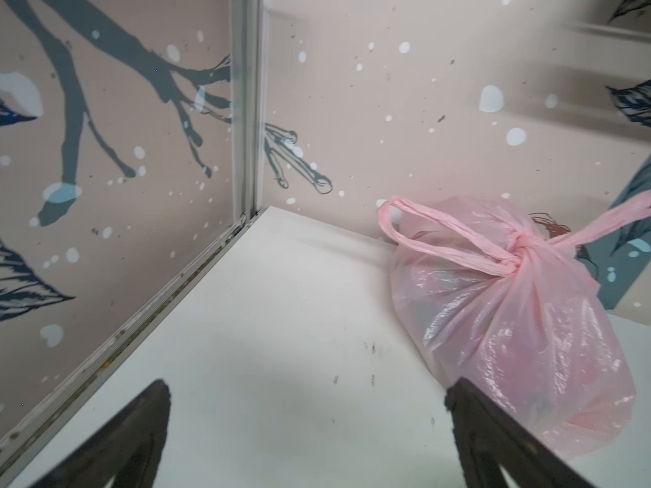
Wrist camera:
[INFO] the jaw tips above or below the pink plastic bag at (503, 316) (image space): below
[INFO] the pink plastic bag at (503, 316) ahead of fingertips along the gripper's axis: 131 millimetres
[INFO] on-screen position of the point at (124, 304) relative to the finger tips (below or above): above
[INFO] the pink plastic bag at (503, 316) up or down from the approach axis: down
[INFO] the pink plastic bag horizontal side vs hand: right
